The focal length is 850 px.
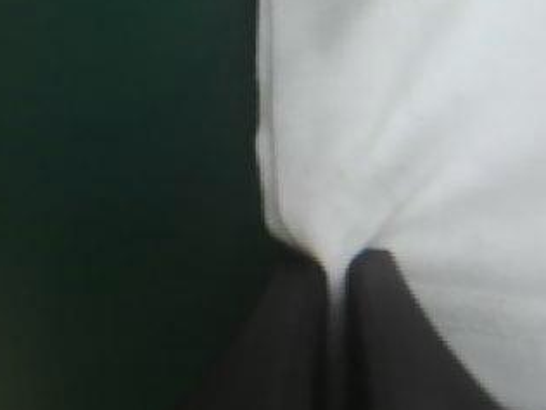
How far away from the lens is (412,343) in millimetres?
94

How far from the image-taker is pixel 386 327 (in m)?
0.097

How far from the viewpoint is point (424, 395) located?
3.27 inches

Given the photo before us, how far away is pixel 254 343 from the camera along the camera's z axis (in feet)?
0.314
